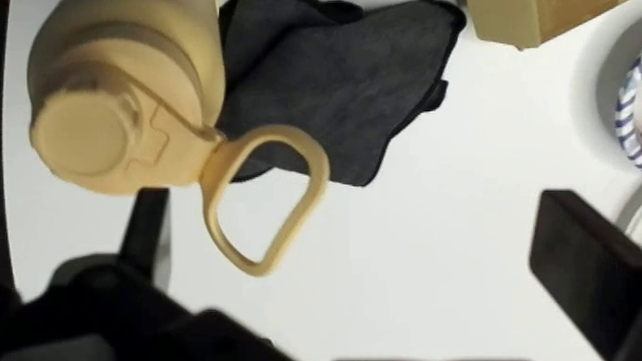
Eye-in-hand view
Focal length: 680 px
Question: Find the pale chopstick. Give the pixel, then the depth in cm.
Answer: There isn't a pale chopstick in this view.

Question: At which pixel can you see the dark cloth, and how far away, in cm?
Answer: <342, 77>, 47 centimeters

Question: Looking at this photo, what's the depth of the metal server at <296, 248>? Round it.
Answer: There isn't a metal server in this view.

